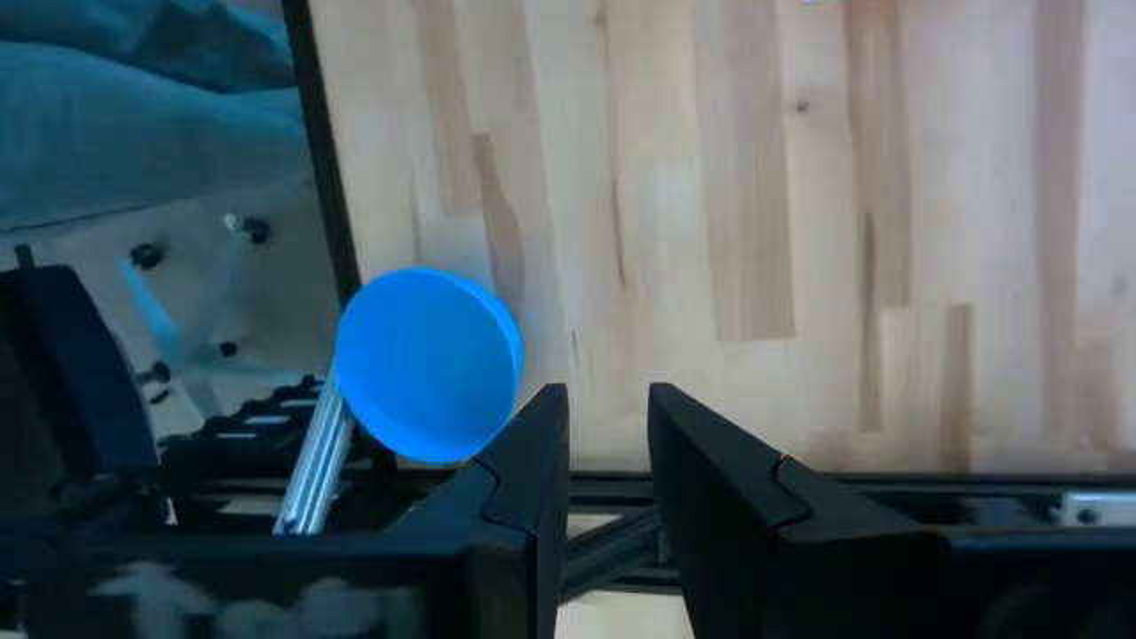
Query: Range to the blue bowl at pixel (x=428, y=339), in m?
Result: 0.368m
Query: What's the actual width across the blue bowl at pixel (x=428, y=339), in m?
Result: 0.117m
